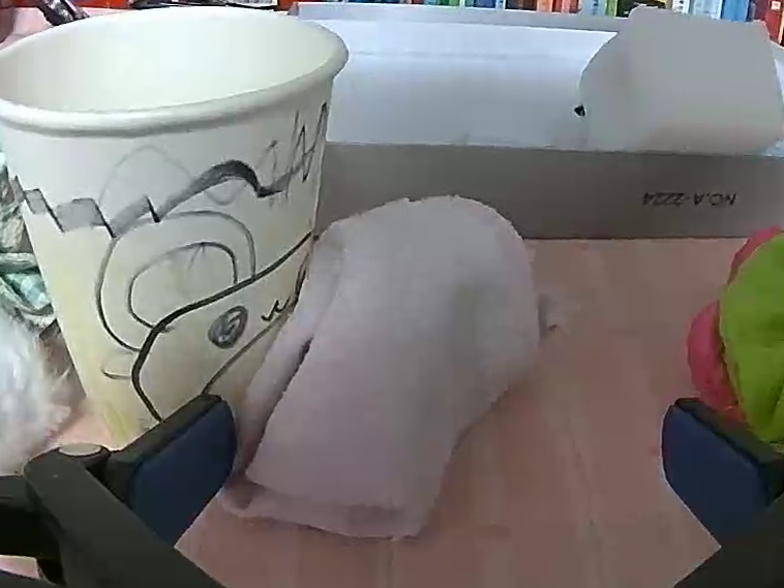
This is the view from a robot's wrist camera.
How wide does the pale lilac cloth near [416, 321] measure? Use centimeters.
My estimate is 4.6 cm.

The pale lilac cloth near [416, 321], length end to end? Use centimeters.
Approximately 7.8 cm.

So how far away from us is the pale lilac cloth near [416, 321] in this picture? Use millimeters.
About 148 mm.

